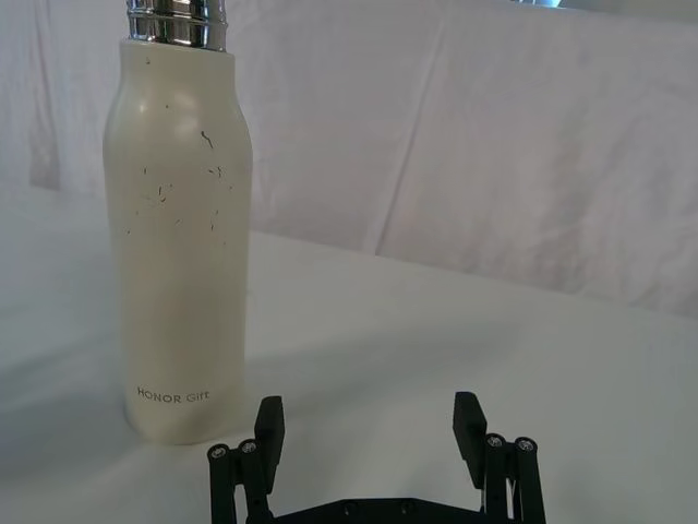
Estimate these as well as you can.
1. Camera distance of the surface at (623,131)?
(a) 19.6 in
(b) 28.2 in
a
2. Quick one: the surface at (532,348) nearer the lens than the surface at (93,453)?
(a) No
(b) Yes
a
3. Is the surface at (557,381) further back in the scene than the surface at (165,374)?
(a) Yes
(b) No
a
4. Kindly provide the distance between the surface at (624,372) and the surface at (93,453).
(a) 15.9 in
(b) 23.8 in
a
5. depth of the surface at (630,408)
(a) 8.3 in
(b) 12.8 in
b
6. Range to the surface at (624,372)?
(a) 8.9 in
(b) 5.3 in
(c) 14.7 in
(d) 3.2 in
c
